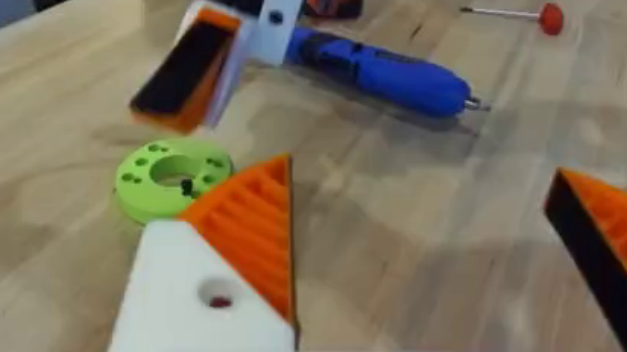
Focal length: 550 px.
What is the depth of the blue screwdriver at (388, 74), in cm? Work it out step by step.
Actual size ~ 4.3 cm
Opposite edges: (381, 97), (396, 54)
Apparent size = sqrt((396 - 381)**2 + (97 - 54)**2) = 46 px
Depth = focal length * actual size / apparent size = 550 * 4.3 / 46 = 51.4 cm
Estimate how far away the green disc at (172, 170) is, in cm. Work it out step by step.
Actual size ~ 8.7 cm
Opposite edges: (122, 209), (209, 143)
Apparent size = sqrt((209 - 122)**2 + (209 - 143)**2) = 109 px
Depth = focal length * actual size / apparent size = 550 * 8.7 / 109 = 43.9 cm
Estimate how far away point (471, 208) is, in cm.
42.7
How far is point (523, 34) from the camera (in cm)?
68.0
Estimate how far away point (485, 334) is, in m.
0.338
